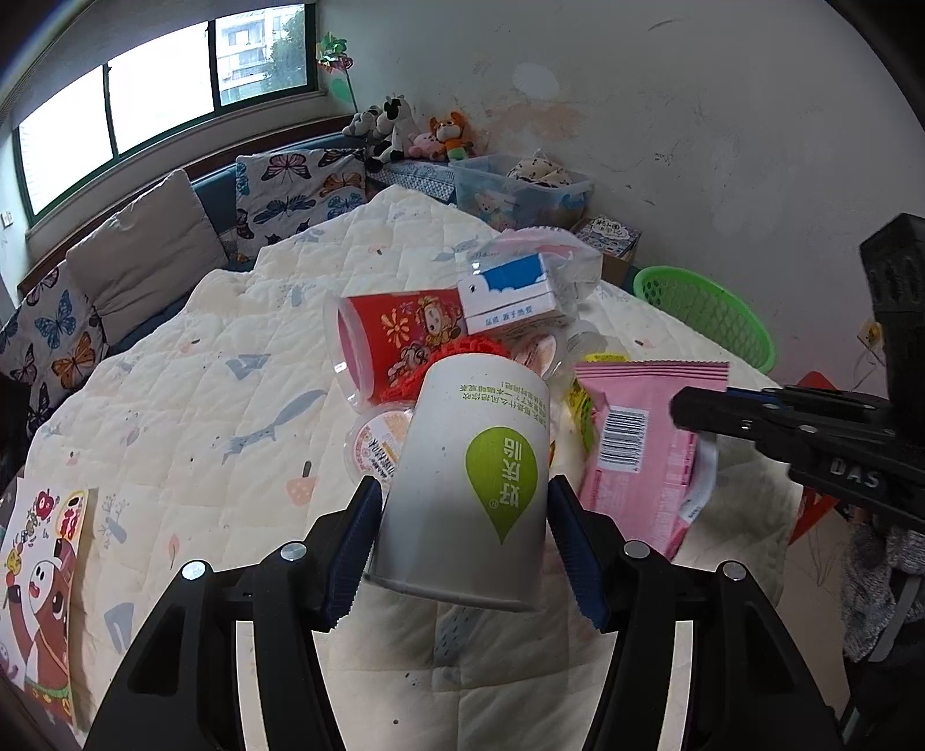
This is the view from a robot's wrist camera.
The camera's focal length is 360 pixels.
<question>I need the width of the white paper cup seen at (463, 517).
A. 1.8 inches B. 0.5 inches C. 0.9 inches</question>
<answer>A</answer>
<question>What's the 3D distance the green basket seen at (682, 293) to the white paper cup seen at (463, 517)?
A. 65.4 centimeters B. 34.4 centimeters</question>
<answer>A</answer>
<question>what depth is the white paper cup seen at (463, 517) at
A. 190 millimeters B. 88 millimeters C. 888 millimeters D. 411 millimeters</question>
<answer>B</answer>
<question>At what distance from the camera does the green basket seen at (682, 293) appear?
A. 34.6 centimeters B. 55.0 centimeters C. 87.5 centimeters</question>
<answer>B</answer>
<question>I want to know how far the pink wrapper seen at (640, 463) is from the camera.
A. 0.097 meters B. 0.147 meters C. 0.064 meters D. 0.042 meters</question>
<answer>B</answer>
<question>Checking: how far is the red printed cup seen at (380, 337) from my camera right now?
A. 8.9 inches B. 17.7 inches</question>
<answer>A</answer>
